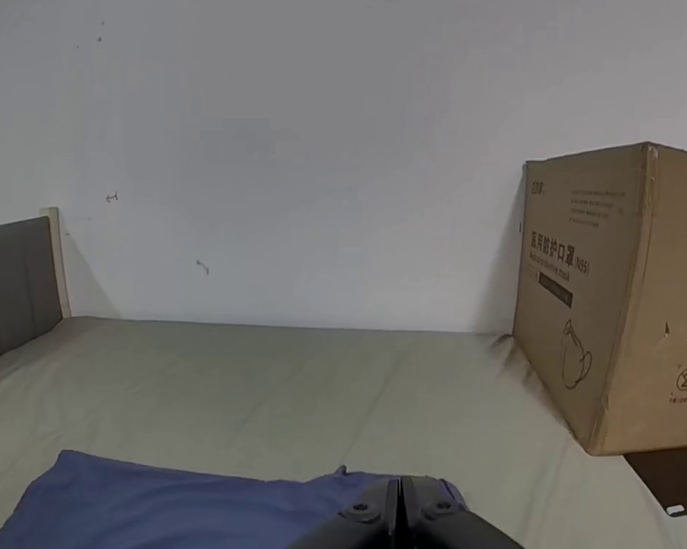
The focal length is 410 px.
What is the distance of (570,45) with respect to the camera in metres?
0.93

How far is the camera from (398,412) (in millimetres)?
718

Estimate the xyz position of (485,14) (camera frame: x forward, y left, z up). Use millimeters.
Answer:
(953, -363, 735)

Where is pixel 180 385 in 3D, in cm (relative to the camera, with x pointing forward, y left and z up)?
(82.1, 35.4, -22.8)

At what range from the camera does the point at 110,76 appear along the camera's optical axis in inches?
44.83

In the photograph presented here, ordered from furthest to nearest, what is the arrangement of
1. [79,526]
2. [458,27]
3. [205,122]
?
[205,122] → [458,27] → [79,526]

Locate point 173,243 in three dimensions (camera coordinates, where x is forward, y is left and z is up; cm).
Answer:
(121.9, 52.8, 10.2)

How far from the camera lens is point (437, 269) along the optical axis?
3.694 ft

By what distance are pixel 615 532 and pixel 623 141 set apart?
3.440 feet

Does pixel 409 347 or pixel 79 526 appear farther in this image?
pixel 409 347

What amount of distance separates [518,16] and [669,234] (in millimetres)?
830

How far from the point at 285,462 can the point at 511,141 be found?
95.8 cm

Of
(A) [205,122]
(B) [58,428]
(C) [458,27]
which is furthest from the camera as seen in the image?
(A) [205,122]

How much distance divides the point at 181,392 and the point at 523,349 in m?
0.84

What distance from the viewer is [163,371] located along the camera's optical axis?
2.897ft

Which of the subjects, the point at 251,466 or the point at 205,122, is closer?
the point at 251,466

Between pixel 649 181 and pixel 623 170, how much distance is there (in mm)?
66

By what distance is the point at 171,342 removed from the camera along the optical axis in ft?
3.48

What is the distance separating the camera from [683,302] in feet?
1.52

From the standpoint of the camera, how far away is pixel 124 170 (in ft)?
3.92

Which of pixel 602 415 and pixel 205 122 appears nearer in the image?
pixel 602 415

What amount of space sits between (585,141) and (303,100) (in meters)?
0.80

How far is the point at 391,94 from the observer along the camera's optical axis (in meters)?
1.04
